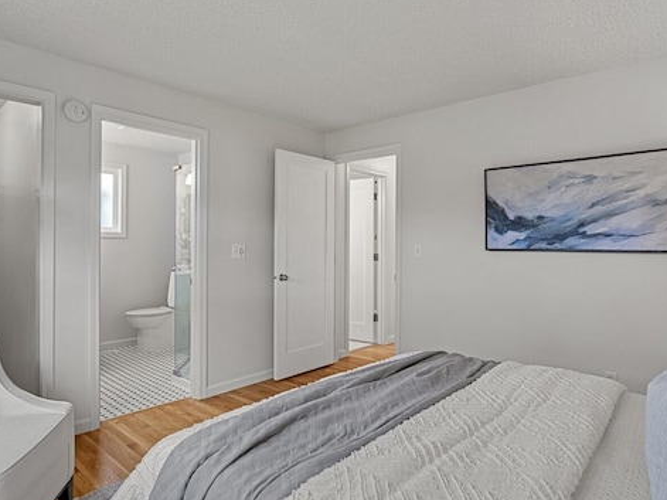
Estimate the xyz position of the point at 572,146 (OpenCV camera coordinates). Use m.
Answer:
(1.71, -0.74, 3.13)

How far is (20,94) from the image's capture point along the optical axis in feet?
8.67

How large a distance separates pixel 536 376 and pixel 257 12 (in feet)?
7.38

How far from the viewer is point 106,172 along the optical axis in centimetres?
517

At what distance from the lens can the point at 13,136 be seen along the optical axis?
3.55m

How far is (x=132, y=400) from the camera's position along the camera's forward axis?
3570 millimetres

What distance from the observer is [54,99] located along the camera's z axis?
2.77 meters

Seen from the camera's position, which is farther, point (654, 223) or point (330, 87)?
point (330, 87)

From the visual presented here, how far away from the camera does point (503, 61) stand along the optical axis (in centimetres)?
286

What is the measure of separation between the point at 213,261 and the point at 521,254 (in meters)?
2.46

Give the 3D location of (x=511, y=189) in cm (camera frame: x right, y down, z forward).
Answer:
(137, -47, 337)

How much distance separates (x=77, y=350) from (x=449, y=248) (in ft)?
9.46

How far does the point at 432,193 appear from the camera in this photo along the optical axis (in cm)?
384

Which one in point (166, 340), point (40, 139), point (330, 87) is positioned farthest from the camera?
point (166, 340)

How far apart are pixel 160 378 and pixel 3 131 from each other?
102 inches

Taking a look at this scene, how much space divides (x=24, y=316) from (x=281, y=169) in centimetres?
228

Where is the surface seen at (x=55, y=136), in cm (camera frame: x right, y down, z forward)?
(-177, -73, 279)

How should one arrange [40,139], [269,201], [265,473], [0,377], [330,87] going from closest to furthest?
1. [265,473]
2. [0,377]
3. [40,139]
4. [330,87]
5. [269,201]

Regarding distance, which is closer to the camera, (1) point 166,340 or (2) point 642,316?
(2) point 642,316

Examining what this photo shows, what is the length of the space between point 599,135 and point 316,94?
2077 mm

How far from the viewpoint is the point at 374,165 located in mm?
5525

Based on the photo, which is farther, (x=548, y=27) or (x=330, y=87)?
(x=330, y=87)

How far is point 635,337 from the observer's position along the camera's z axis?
9.50 ft
